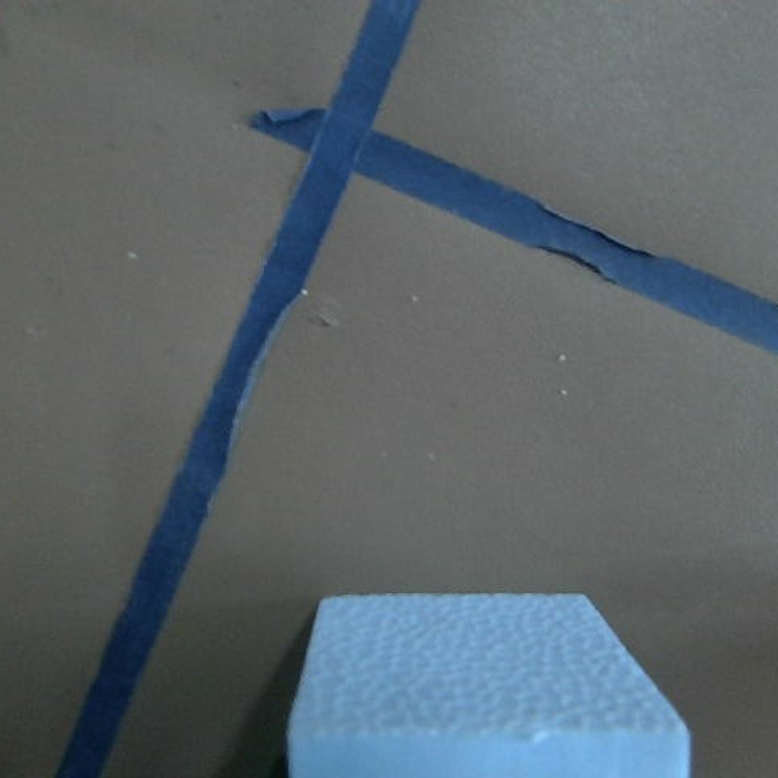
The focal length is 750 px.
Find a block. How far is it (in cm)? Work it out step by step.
Location: (420, 684)
Edges: (300, 686), (654, 686)
Size in pixels = 654 - 300 = 354 px
Actual size: about 5.8 cm
Depth = focal length * actual size / size in pixels = 750 * 5.8 / 354 = 12.3 cm
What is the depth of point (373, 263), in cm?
16.4
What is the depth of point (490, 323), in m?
0.17
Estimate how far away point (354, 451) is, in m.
0.17
